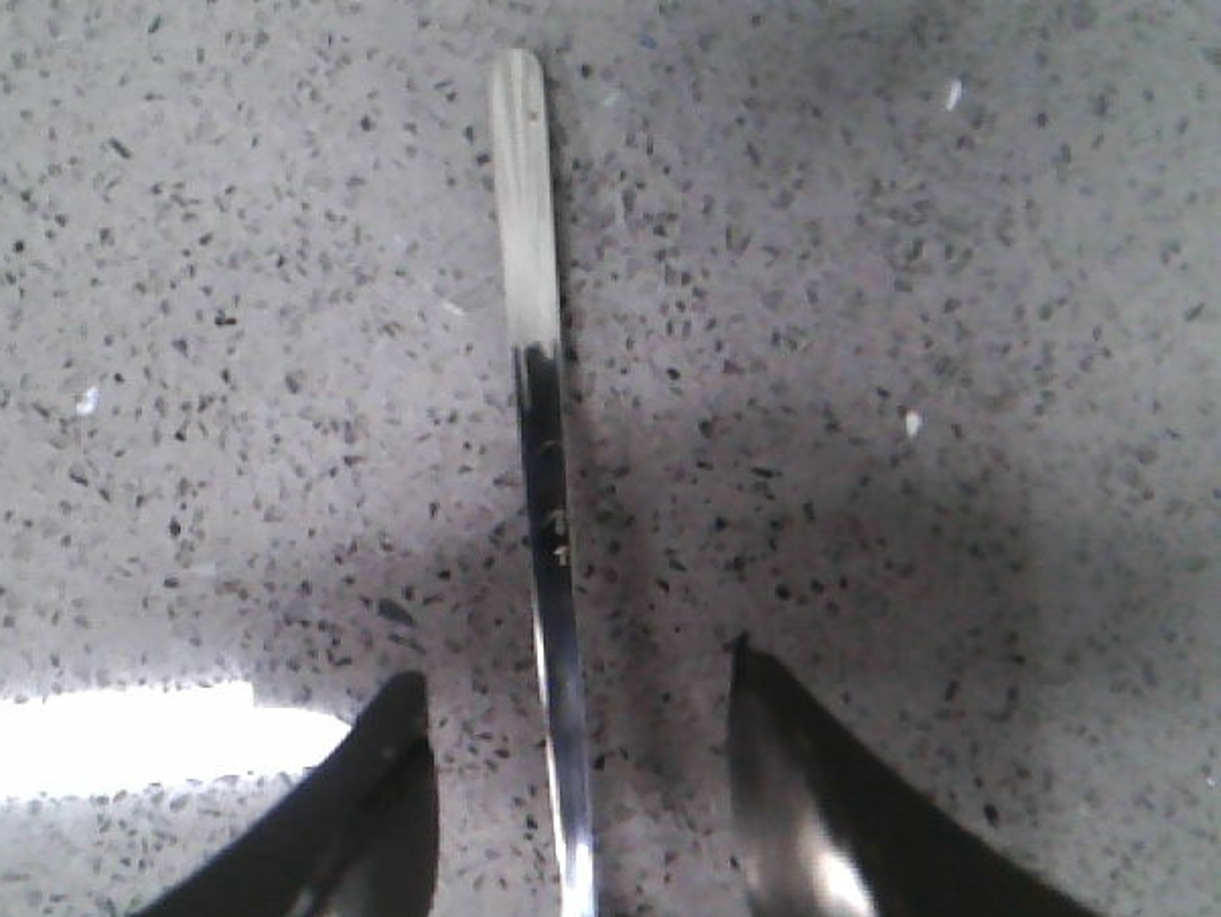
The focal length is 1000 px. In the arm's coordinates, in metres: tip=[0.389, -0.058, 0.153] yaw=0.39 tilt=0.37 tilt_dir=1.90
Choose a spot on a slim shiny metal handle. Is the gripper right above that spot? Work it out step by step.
Slim shiny metal handle: pixel (520, 130)
Spot straight below the gripper: (583, 669)
Offset right in the picture ~ -0.008 m
Offset up in the picture ~ 0.084 m
Picture right, in the arm's axes = (cos(yaw), sin(yaw)) = (cos(0.39), sin(0.39)) = (0.925, 0.380)
Picture up, in the arm's axes = (-sin(yaw), cos(yaw)) = (-0.380, 0.925)
Move = offset right * picture right + offset up * picture up = -0.008 * (0.925, 0.380) + 0.084 * (-0.380, 0.925) = (-0.039, 0.075) m
New position = tip + move = (0.389, -0.058) + (-0.039, 0.075) = (0.350, 0.017) m
Length of the move = sqrt((-0.039)**2 + 0.075**2) = 0.085 m
Lined up (within 0.02 m)? 0.085 >= 0.02, so no
